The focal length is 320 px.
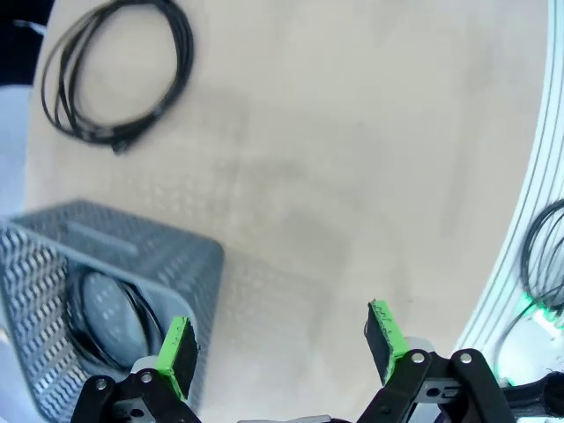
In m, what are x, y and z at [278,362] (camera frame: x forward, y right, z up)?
(0.362, -0.003, -0.181)

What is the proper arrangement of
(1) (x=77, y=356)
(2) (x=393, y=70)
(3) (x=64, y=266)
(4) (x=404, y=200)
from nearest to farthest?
1. (2) (x=393, y=70)
2. (4) (x=404, y=200)
3. (3) (x=64, y=266)
4. (1) (x=77, y=356)

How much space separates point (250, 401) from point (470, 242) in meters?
0.346

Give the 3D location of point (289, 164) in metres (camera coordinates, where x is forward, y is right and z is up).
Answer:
(0.299, 0.008, 0.048)

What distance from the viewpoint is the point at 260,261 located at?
327 mm

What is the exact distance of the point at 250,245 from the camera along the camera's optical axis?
323 mm

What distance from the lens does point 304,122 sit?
0.288m

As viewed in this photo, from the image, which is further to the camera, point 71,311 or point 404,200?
point 71,311

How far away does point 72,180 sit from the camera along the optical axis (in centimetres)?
31.7

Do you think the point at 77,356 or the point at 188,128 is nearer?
the point at 188,128

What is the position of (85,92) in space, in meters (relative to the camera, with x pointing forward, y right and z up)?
(0.289, -0.218, 0.137)

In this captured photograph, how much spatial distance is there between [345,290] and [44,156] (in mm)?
392

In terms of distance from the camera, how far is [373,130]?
0.937ft

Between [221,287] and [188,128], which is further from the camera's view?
[221,287]

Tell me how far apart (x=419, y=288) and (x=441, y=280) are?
1.09 inches

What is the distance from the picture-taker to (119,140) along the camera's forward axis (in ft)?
0.928

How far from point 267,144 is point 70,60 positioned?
253mm

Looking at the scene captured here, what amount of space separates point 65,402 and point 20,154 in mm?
1491

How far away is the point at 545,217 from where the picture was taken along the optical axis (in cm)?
43.0

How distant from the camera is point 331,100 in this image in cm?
28.1

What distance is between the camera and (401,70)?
26.8 cm

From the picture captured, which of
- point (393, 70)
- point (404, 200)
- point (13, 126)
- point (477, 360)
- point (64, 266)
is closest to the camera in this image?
point (477, 360)

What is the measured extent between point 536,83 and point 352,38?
223 mm
